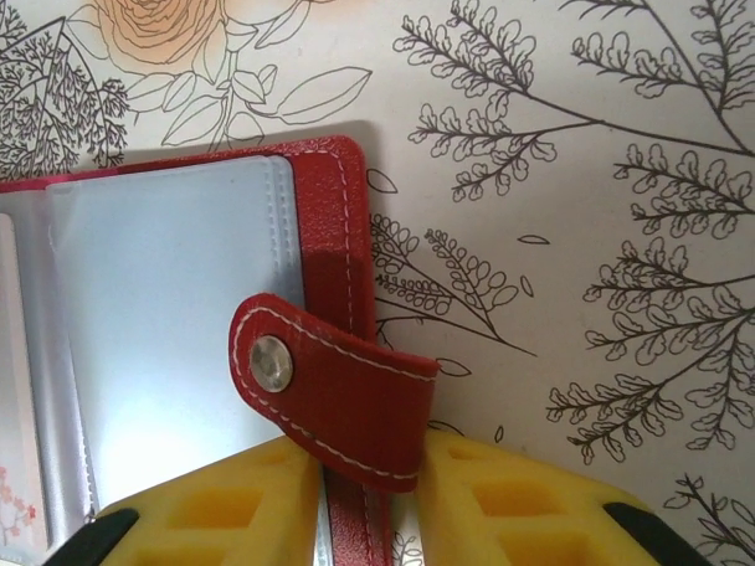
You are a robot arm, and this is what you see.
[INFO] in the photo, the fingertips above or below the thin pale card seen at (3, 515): above
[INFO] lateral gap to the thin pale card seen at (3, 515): left by 4 inches
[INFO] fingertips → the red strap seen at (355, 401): 1 inch
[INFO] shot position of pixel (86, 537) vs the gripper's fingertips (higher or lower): lower
